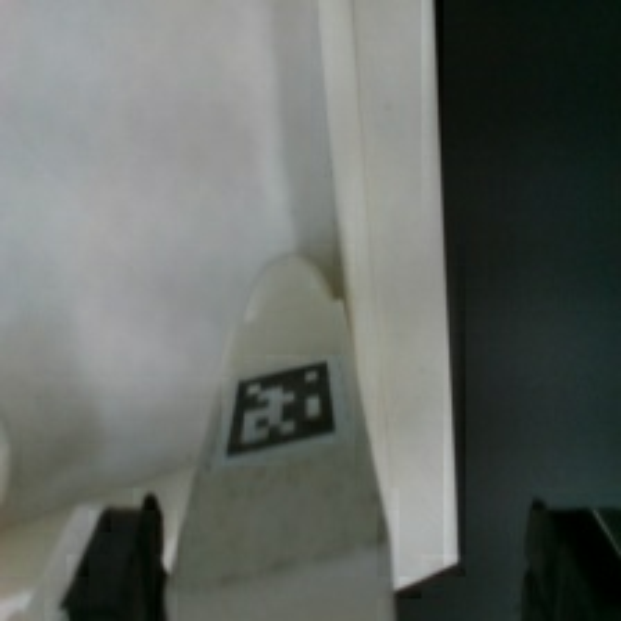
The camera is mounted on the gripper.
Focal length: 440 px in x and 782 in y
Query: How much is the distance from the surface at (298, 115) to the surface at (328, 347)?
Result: Approximately 5.5 centimetres
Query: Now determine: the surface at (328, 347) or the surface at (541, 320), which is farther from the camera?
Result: The surface at (541, 320)
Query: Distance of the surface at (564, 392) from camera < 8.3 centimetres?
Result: No
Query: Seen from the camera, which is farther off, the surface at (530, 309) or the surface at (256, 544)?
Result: The surface at (530, 309)
